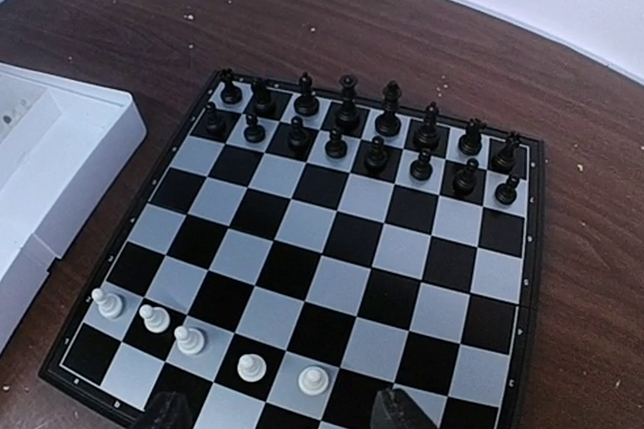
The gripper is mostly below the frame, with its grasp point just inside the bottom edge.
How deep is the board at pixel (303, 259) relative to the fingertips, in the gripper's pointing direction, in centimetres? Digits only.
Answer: 16.4
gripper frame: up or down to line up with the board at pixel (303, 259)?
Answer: down
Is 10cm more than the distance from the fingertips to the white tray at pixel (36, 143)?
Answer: no
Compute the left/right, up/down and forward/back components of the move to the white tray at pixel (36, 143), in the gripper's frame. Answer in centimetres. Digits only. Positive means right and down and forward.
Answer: (-22.2, 3.4, 28.8)
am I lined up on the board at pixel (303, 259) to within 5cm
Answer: no
